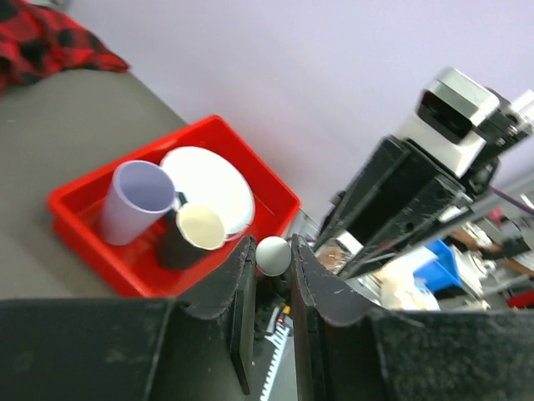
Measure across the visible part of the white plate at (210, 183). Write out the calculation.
Real size ≈ 20.8 cm
Opposite edges: (172, 151), (252, 218)
Size in pixels = √((252 - 172)² + (218 - 151)²) = 104 px
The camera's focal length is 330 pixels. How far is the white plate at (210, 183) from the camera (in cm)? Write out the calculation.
Depth = focal length × real size / size in pixels = 330 × 20.8 / 104 = 66.0 cm
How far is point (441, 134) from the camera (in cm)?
24.2
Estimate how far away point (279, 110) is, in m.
0.741
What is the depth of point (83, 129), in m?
0.595
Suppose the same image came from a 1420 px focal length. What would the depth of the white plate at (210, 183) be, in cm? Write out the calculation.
Depth = focal length × real size / size in pixels = 1420 × 20.8 / 104 = 284.0 cm
